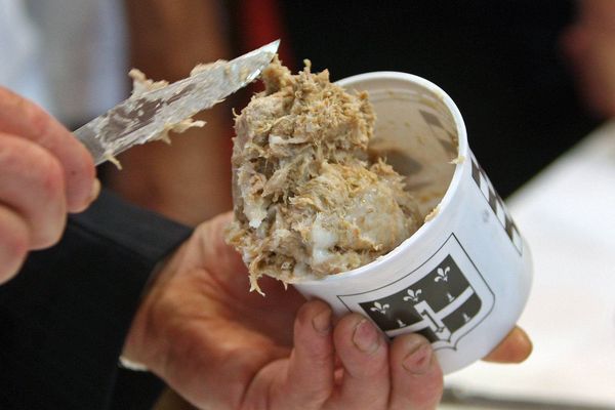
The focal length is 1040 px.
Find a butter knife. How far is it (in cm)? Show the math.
Position in the image: (170, 104)
Endpoints: (84, 145), (277, 48)
Span in the image = √((277 - 84)² + (145 - 48)²) = 216 px
Real span ≈ 8.5 cm
Distance = focal length · real span / span in the image = 1040 · 8.5 / 216 = 40.9 cm
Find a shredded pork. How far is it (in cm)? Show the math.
Position in the image: (312, 181)
Endpoints: (277, 60), (334, 272)
Span in the image = √((334 - 277)² + (272 - 60)²) = 220 px
Real span ≈ 8.8 cm
Distance = focal length · real span / span in the image = 1040 · 8.8 / 220 = 41.6 cm
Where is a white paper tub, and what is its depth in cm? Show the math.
Position in the image: (450, 246)
Endpoints: (409, 74), (458, 367)
Span in the image = √((458 - 409)² + (367 - 74)²) = 297 px
Real span ≈ 12.2 cm
Distance = focal length · real span / span in the image = 1040 · 12.2 / 297 = 42.7 cm
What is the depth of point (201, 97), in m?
0.41
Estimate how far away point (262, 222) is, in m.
0.42
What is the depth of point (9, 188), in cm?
38.0
